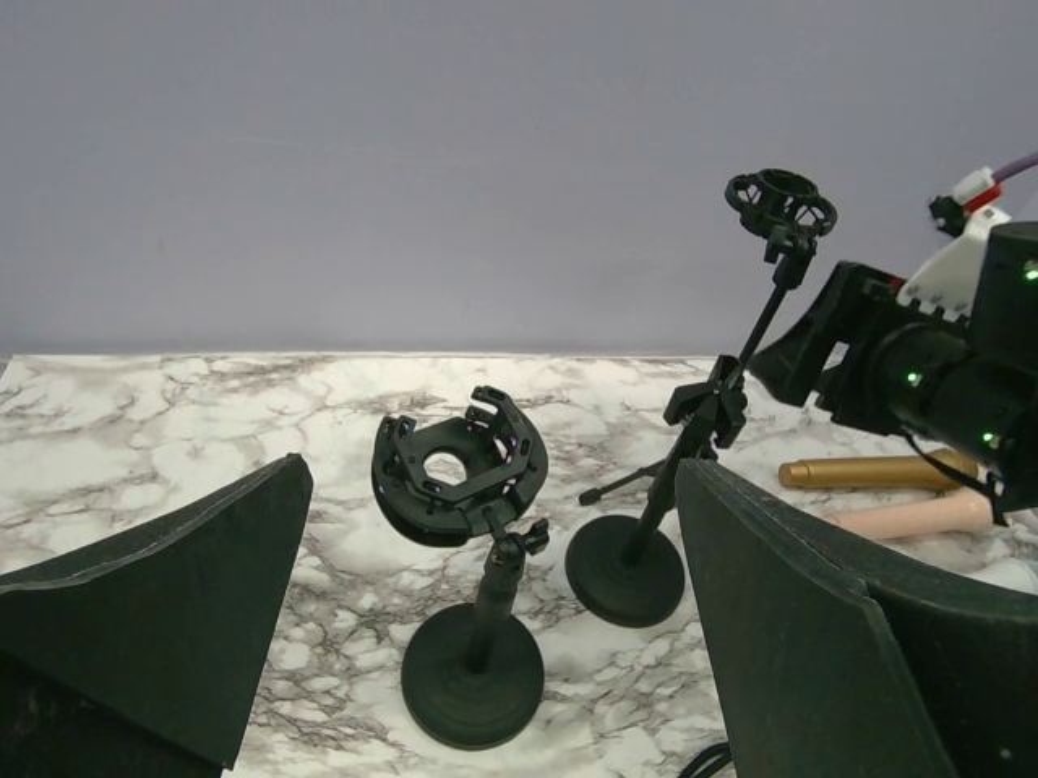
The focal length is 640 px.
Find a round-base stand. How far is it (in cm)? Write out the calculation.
Location: (628, 595)
Edge pixels: (570, 543), (679, 601)
Size in pixels = sqrt((679 - 570)^2 + (601 - 543)^2) = 123 px
Real size ≈ 10.8 cm
Depth = focal length * real size / size in pixels = 640 * 10.8 / 123 = 56.2 cm
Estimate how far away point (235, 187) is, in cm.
58.0
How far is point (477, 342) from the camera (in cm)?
76.6
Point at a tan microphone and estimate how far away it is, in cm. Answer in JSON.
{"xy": [964, 511], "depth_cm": 66.1}
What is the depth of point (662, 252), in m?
0.725
